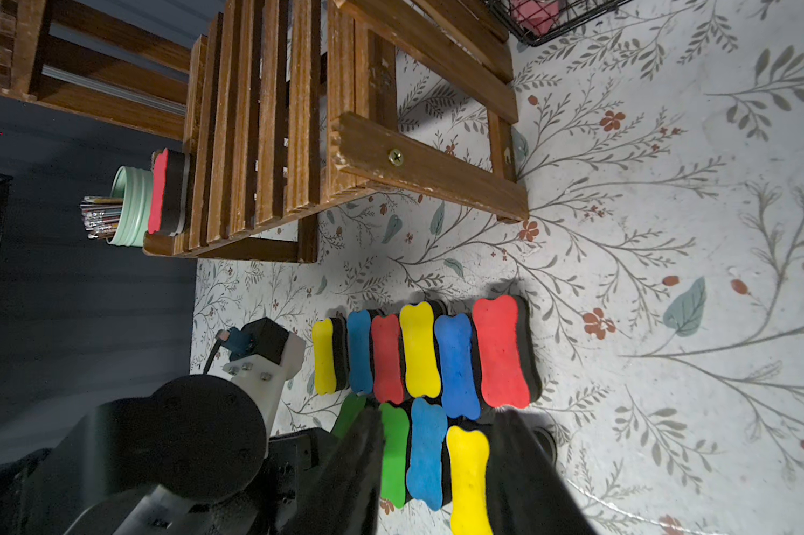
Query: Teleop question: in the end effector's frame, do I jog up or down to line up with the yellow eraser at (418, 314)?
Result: down
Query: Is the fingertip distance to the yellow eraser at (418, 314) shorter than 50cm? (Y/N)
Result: Y
